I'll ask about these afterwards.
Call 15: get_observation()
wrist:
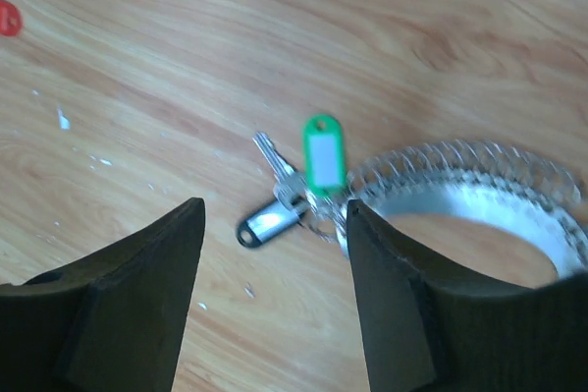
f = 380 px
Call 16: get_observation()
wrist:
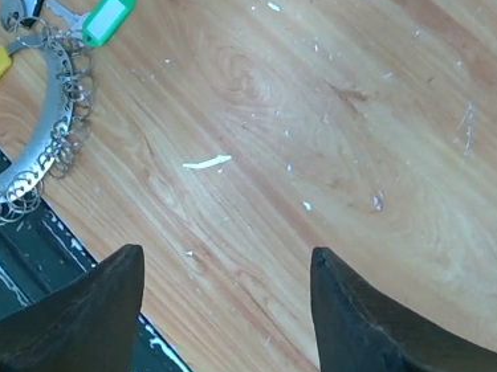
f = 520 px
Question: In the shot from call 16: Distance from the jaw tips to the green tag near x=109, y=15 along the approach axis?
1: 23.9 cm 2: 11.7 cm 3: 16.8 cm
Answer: 1

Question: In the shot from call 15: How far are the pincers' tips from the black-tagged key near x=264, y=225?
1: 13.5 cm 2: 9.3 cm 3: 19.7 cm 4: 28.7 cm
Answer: 2

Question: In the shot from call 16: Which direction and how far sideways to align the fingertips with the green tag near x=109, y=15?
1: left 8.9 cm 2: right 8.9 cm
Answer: 1

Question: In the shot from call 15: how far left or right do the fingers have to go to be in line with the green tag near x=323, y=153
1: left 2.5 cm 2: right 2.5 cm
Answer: 2

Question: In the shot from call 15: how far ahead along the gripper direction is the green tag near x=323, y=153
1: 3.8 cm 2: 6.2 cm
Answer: 2

